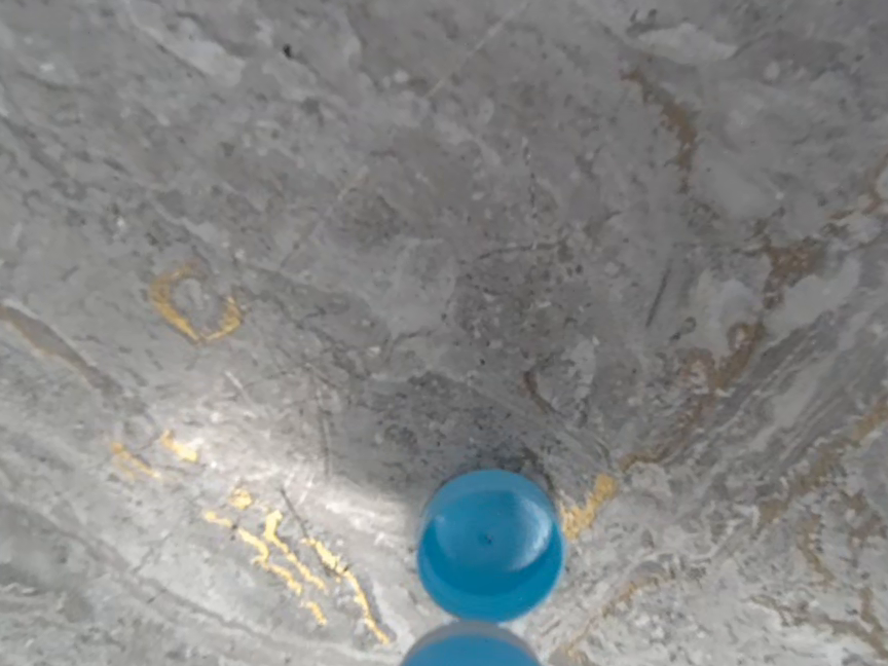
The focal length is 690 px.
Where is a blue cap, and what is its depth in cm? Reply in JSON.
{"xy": [492, 534], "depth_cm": 12.1}
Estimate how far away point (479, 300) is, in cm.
11.6
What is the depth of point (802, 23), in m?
0.106
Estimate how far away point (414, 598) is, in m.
0.133
